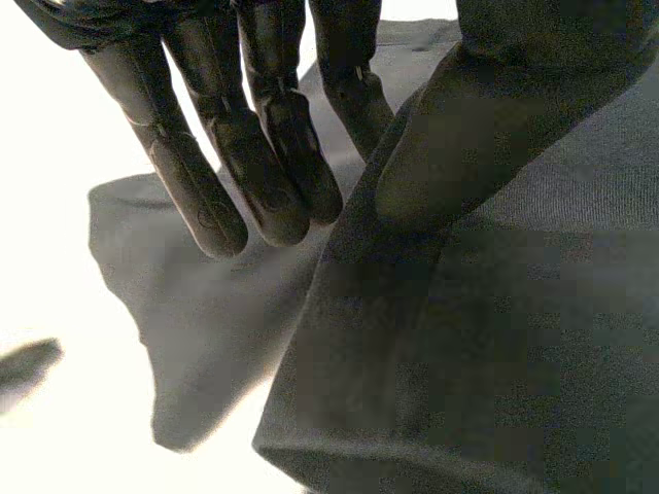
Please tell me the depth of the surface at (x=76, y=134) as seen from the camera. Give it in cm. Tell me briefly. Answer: Estimated at 63.6 cm.
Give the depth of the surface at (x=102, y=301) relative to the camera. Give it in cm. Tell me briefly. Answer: Maybe 34.8 cm.
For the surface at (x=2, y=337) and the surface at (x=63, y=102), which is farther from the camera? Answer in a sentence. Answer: The surface at (x=63, y=102) lies farther out.
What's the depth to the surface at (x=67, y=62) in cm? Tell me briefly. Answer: Roughly 61.0 cm.
